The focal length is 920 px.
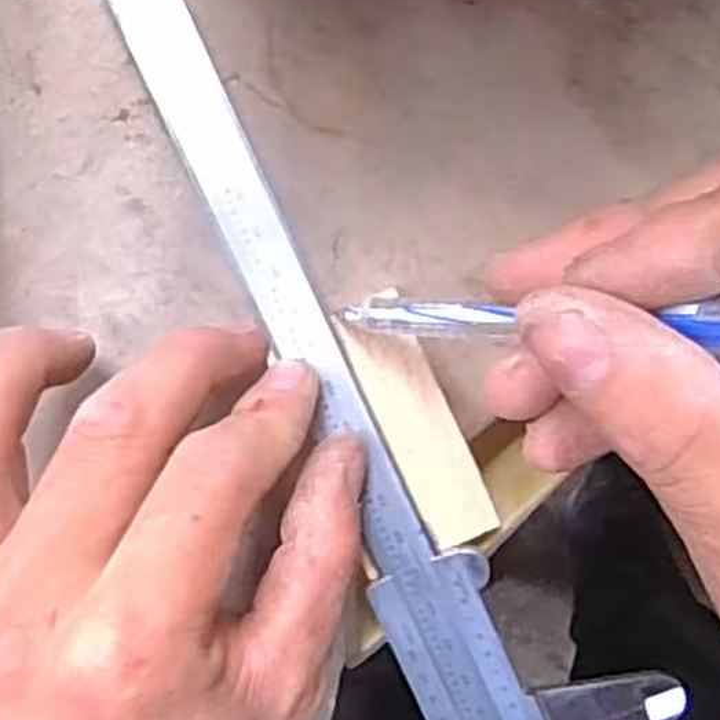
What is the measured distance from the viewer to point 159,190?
0.23 meters

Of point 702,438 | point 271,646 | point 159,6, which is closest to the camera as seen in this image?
point 702,438

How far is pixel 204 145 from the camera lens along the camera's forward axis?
0.21 m

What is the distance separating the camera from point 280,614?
0.631ft

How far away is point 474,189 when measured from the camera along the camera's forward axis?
0.22 metres

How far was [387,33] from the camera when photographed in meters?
0.22

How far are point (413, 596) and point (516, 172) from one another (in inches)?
4.15

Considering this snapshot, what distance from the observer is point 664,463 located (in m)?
0.13

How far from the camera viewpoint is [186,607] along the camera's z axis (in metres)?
0.17

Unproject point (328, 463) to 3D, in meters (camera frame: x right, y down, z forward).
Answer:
(-0.007, 0.023, 0.205)

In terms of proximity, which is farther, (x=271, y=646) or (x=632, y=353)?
(x=271, y=646)

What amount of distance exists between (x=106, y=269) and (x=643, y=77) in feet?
0.45

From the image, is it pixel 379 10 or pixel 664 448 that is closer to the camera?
pixel 664 448

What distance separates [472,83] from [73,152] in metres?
0.10

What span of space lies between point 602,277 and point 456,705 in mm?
133

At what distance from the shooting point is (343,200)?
0.733ft

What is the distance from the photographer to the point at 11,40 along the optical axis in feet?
0.73

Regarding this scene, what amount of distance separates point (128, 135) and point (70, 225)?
0.03 meters

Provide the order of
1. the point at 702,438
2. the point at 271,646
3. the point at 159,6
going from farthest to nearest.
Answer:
the point at 159,6, the point at 271,646, the point at 702,438

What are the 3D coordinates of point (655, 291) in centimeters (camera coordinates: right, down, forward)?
(4.3, -1.0, 13.3)

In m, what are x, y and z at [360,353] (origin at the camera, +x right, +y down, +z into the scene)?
(0.000, -0.002, 0.220)

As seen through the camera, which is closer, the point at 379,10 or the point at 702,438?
the point at 702,438

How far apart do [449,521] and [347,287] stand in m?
0.06
